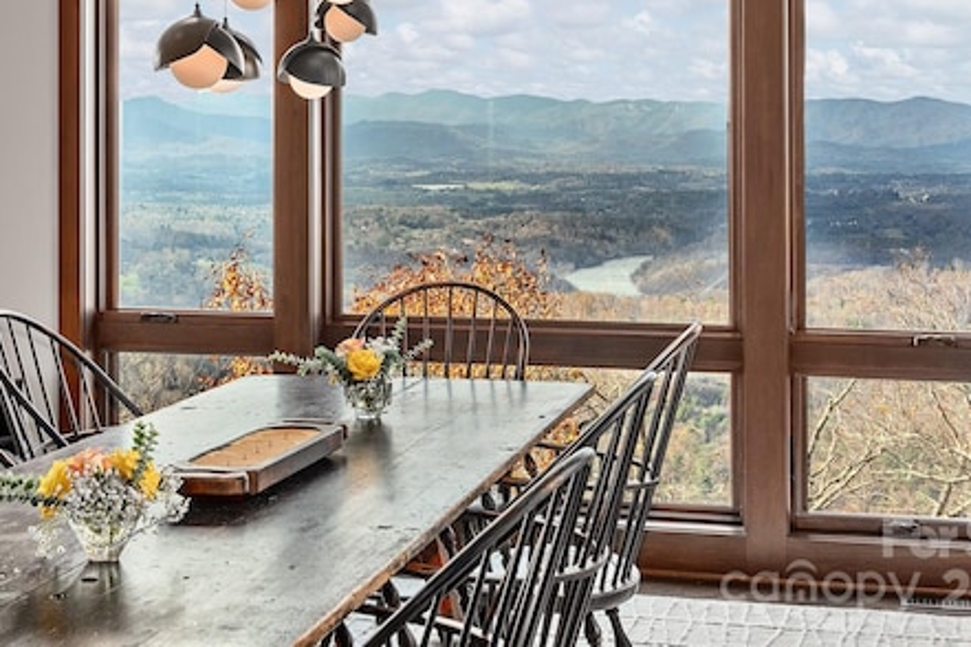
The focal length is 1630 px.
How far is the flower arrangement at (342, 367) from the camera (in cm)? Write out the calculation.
Endpoints: (275, 351), (370, 419)
Physical span ~ 27.2 cm
Span in pixels = sqrt((370 - 275)**2 + (419 - 351)**2) = 117 px
Distance from the camera = focal length * physical span / span in pixels = 1630 * 27.2 / 117 = 378.9 cm
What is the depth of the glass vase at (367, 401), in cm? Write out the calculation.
Endpoints: (342, 388), (393, 388)
Physical span ~ 11.9 cm
Span in pixels = 393 - 342 = 51 px
Distance from the camera = focal length * physical span / span in pixels = 1630 * 11.9 / 51 = 380.3 cm
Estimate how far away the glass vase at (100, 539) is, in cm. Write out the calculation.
Endpoints: (70, 526), (142, 524)
Physical span ~ 11.2 cm
Span in pixels = sqrt((142 - 70)**2 + (526 - 524)**2) = 72 px
Distance from the camera = focal length * physical span / span in pixels = 1630 * 11.2 / 72 = 253.6 cm
